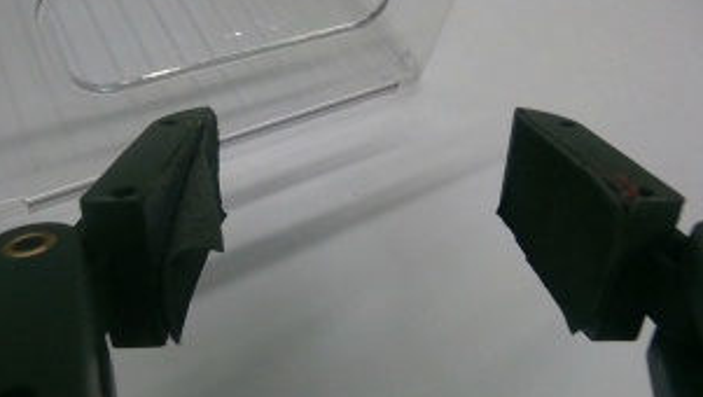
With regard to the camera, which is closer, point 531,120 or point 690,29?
point 531,120

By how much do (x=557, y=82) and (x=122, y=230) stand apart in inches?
7.43

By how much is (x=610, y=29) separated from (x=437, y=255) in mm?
159

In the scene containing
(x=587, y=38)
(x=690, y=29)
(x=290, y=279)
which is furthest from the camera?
(x=690, y=29)

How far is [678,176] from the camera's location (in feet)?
0.645

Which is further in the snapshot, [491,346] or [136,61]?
[136,61]

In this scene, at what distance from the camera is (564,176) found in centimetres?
9.0

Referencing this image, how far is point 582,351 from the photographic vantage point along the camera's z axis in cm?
15.0

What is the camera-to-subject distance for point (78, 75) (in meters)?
0.161

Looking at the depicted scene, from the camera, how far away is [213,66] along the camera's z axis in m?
0.174

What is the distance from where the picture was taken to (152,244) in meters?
0.074

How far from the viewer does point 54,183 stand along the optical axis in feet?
0.462

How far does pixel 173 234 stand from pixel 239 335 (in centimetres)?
5.8

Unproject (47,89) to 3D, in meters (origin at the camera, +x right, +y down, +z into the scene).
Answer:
(-0.096, -0.034, 0.156)

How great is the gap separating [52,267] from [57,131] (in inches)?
3.95

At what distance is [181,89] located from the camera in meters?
0.166

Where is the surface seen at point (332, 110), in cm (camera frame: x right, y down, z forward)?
(-0.7, -3.1, 17.6)

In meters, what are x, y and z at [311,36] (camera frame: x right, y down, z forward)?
(-0.015, -0.062, 0.192)

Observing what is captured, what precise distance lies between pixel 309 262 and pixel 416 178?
48mm

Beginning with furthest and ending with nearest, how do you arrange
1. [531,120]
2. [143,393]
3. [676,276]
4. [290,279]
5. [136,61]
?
[136,61]
[290,279]
[143,393]
[531,120]
[676,276]

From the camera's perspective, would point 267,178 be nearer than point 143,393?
No

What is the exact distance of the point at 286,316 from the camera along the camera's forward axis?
0.137 m

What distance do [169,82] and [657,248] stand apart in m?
0.147
